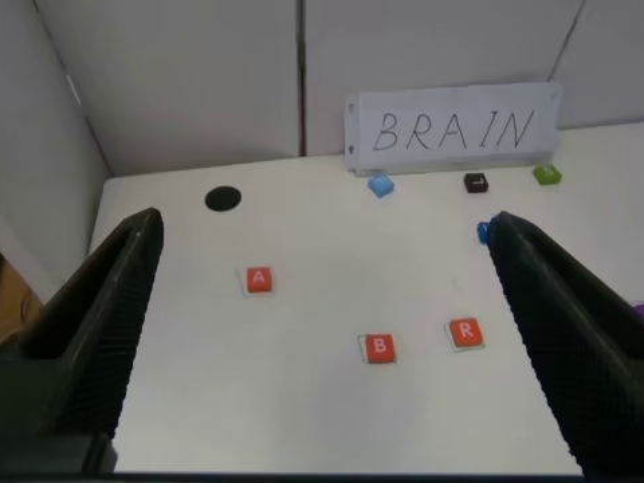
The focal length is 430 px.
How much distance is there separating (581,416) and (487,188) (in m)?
0.658

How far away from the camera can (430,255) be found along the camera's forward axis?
0.621 metres

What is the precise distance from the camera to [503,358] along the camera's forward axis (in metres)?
0.526

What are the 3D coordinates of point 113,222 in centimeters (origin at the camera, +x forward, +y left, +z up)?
(64.9, 32.4, 3.0)

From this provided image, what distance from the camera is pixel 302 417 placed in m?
0.472

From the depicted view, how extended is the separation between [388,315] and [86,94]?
534 millimetres

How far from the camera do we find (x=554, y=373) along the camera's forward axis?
3.86 inches

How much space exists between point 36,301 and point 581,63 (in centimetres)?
157.0

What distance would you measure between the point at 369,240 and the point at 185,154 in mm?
342

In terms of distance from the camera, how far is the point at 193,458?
1.443 ft

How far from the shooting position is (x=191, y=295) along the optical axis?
56.7 centimetres

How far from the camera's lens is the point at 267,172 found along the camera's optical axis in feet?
2.378

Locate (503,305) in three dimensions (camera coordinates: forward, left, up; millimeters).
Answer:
(574, -232, -82)

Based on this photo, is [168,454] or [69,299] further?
[168,454]

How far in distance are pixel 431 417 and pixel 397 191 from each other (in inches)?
13.81

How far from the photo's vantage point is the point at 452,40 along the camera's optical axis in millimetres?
642

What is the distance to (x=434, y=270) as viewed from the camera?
606 millimetres

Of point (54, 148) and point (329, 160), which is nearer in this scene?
point (54, 148)

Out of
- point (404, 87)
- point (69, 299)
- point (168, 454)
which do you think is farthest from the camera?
point (404, 87)

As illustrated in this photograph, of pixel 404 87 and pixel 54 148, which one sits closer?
pixel 54 148

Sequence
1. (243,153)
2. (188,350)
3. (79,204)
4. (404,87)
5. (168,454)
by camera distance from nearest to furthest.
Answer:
(168,454) → (188,350) → (79,204) → (404,87) → (243,153)

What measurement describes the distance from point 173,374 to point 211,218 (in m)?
0.251

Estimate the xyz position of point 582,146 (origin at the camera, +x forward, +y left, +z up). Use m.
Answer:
(0.784, -0.452, 0.165)
